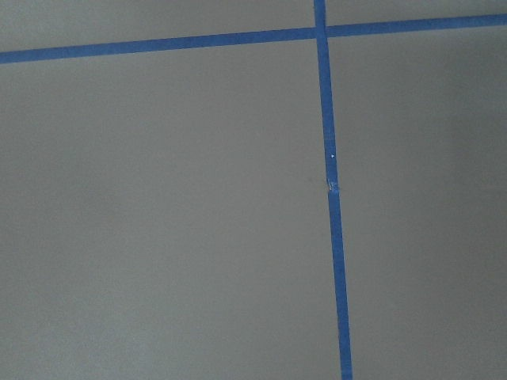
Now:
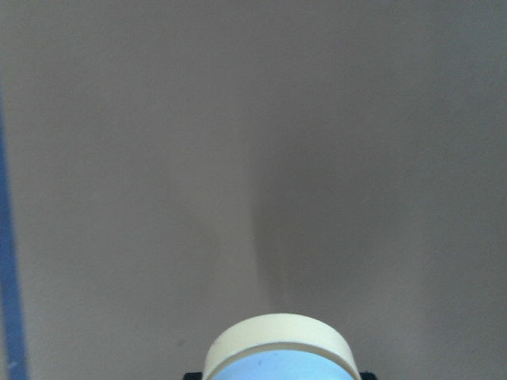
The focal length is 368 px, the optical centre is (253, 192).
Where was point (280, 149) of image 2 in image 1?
out of view
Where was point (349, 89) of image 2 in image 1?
out of view
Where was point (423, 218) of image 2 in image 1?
out of view
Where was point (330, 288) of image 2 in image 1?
out of view
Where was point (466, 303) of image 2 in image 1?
out of view
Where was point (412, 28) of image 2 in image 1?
out of view
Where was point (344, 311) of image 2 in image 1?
out of view
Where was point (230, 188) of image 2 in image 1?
out of view
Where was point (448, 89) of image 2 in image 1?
out of view
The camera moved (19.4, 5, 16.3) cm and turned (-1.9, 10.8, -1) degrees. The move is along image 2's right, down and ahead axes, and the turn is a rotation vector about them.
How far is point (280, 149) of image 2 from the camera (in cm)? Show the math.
Same point in image 1: out of view, so can't triangulate
Estimated depth: about 21.1 cm
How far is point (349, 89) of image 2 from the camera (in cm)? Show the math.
Same point in image 1: out of view, so can't triangulate
Estimated depth: about 21.6 cm
